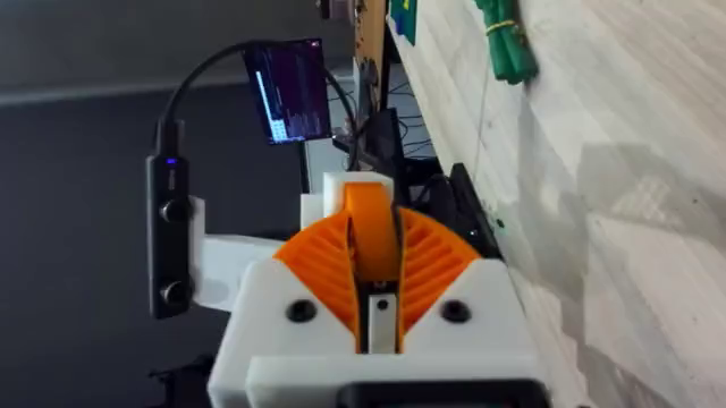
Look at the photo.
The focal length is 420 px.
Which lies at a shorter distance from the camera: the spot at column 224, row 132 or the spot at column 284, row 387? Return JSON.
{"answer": "spot at column 284, row 387"}
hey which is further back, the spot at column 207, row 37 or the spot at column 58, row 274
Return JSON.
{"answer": "spot at column 207, row 37"}
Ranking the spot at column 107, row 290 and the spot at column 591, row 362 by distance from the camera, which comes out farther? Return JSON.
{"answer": "spot at column 107, row 290"}
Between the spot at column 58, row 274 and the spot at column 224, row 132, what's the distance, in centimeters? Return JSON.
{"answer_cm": 154}
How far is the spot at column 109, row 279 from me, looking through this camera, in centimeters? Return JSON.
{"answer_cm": 240}
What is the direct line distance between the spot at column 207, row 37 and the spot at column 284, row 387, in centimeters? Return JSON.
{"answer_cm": 388}
